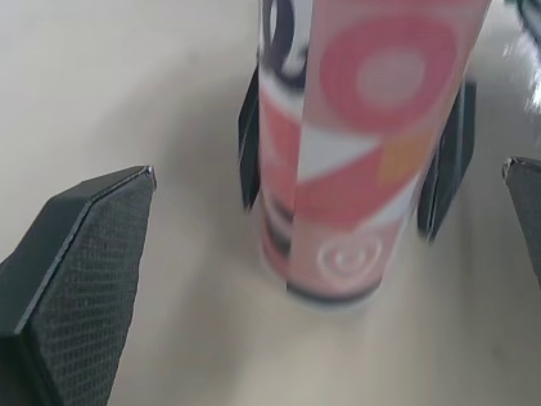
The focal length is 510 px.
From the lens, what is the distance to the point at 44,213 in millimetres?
74

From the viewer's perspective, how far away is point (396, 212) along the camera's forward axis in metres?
0.18

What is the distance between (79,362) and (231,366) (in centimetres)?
14.3

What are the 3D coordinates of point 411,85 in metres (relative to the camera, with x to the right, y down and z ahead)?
(0.041, -0.034, 0.143)

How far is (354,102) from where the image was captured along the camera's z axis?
0.480 feet

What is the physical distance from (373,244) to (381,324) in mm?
48

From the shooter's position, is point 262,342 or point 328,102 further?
point 262,342

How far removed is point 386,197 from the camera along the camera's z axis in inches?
6.88

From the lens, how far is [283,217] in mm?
193

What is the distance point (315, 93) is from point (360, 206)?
4.7 cm

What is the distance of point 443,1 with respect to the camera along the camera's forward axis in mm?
125

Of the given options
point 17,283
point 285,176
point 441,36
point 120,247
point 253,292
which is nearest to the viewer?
point 17,283

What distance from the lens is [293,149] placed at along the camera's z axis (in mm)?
168

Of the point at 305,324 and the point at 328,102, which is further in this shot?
the point at 305,324

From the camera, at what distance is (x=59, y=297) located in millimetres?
64

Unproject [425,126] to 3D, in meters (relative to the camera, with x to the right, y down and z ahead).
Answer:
(0.050, -0.024, 0.157)

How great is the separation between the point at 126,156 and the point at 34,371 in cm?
24.3

